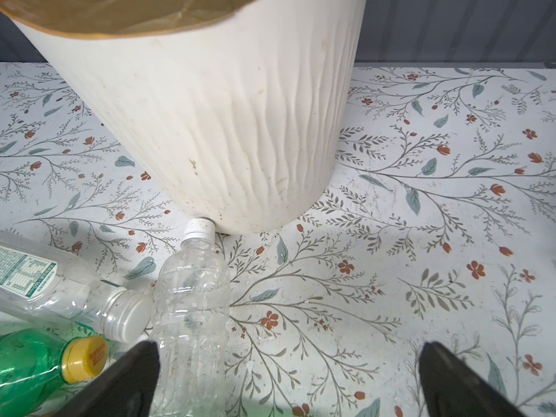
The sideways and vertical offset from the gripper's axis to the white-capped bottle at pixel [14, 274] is 23.2cm to the left and 6.7cm down.
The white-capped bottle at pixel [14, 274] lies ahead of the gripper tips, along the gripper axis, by 11.9cm.
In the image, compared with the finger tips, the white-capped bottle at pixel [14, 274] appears higher.
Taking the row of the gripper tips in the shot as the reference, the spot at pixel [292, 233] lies above it.
